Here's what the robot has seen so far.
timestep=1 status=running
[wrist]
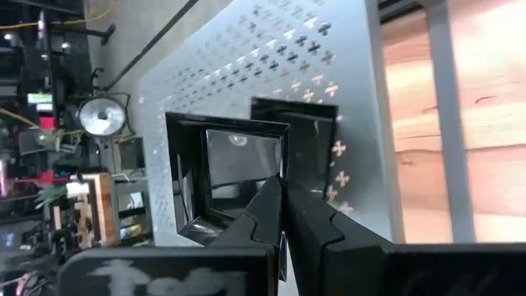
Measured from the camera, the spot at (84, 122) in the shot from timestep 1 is 3.1 m away.
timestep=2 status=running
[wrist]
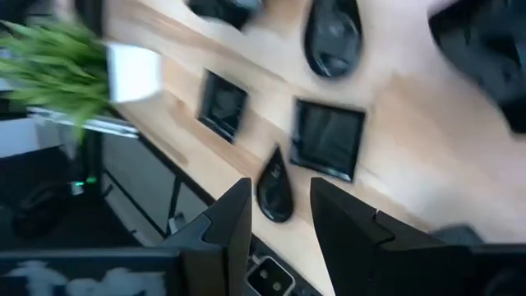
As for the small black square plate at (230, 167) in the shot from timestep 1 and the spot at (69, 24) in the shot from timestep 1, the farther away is the spot at (69, 24) in the shot from timestep 1.
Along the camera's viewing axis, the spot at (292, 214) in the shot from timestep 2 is 0.3 m out.
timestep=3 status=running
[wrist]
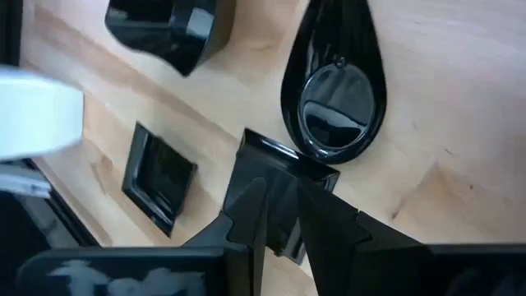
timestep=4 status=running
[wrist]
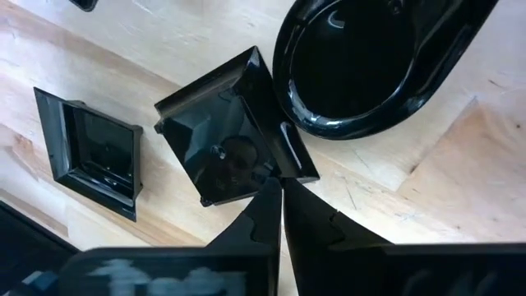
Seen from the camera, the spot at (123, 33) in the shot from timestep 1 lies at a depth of 3.4 m.
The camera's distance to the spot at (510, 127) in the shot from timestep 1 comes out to 0.2 m.
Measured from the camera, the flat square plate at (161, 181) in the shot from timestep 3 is 0.2 m away.
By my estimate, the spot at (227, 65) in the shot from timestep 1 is 0.2 m from the camera.
